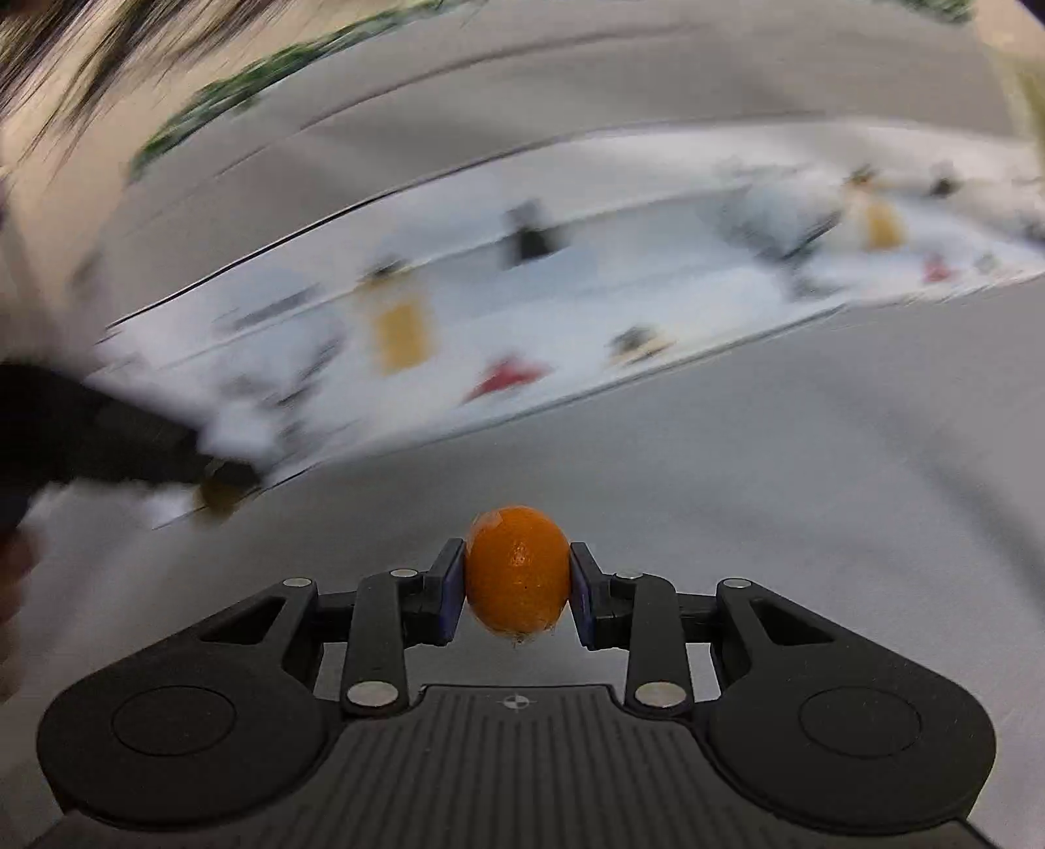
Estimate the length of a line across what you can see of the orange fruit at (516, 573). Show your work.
Actual span ≈ 3.6 cm
Endpoints: (516, 506), (516, 639)
Span in pixels = 639 - 506 = 133 px
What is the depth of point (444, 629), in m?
0.094
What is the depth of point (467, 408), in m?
0.469
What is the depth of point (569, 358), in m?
0.483
